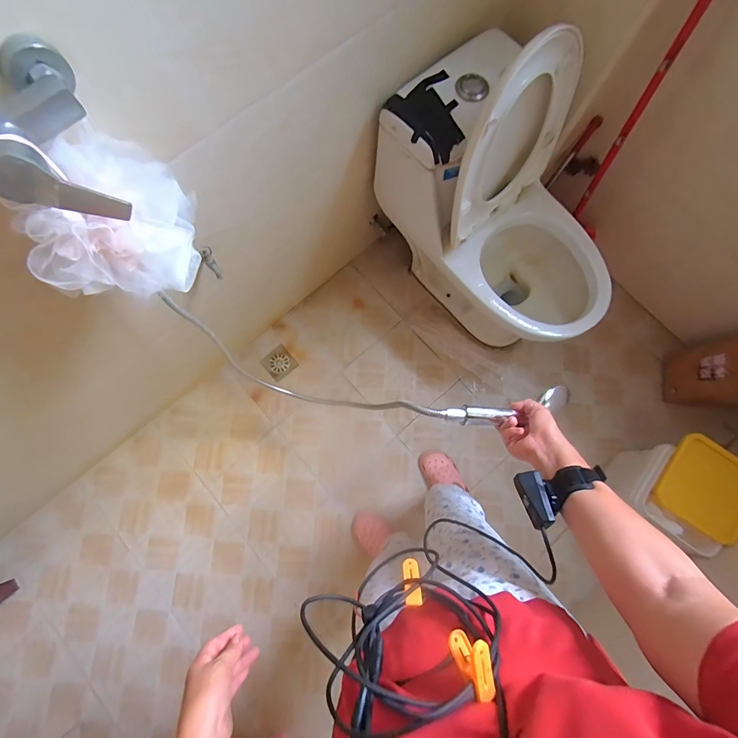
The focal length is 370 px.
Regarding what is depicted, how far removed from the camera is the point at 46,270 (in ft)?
1.47

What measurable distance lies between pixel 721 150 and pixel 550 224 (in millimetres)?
373

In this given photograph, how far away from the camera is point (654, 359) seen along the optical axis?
1322mm

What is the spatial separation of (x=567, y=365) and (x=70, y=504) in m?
1.76

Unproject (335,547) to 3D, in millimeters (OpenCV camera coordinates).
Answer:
(-109, 583, 1218)

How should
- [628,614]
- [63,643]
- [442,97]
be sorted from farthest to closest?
[63,643], [442,97], [628,614]

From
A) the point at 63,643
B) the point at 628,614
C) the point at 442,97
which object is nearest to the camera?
the point at 628,614

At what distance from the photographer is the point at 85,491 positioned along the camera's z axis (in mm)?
1256

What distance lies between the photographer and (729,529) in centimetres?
101.3

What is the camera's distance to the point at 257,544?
1229 mm

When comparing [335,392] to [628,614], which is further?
[335,392]

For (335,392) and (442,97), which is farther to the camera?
(335,392)

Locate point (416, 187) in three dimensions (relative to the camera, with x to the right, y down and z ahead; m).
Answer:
(0.112, -0.429, 0.880)

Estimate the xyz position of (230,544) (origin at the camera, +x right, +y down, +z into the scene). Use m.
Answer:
(-0.455, 0.574, 1.224)

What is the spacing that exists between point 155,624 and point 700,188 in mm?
1995

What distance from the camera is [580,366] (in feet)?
4.38

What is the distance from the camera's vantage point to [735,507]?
1010 mm

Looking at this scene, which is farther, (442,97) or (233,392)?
(233,392)

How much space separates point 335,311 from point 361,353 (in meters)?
0.20

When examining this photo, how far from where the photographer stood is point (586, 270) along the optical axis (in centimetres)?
102.7

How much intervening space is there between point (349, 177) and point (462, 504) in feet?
3.15

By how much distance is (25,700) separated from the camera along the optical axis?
1141mm

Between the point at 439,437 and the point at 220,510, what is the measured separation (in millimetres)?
782
